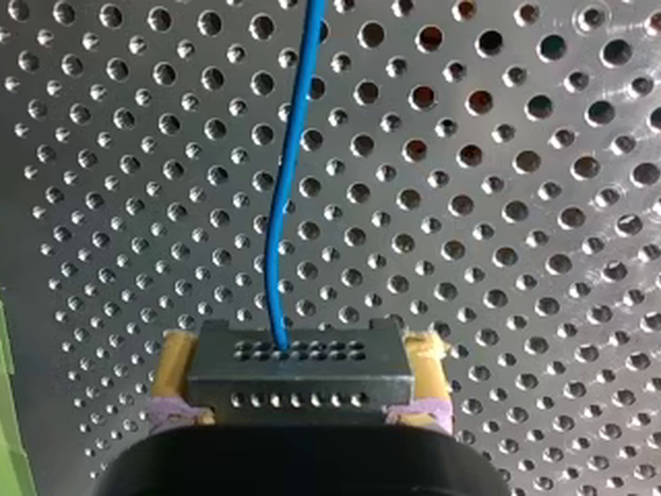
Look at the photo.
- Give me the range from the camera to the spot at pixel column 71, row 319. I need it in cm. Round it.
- Depth: 32 centimetres.
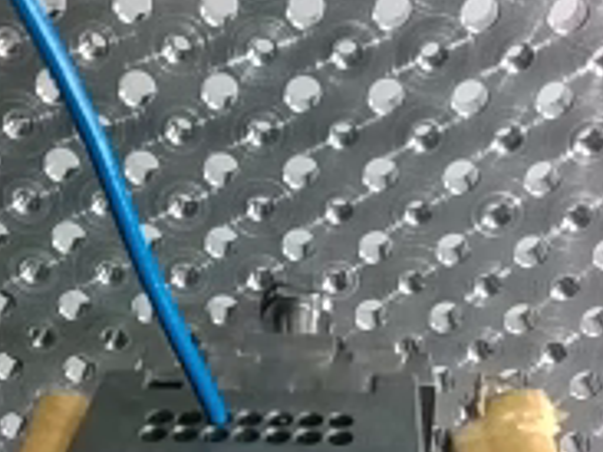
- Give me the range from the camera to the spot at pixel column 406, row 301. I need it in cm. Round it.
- Depth: 26 centimetres.
